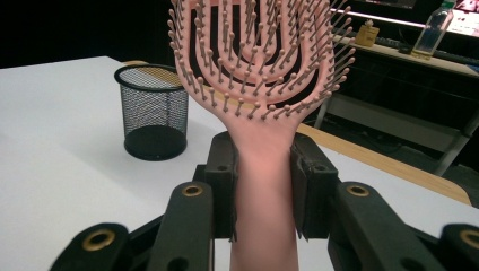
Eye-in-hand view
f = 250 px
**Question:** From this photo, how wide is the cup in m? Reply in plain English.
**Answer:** The breadth of the cup is about 0.075 metres.

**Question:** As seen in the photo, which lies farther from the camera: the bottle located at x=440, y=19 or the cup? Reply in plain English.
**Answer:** Comparing how far the bottle located at x=440, y=19 and the cup are from the camera, the farther is the bottle.

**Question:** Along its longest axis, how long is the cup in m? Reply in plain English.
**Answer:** Measured along its longest side, the cup is about 0.124 metres.

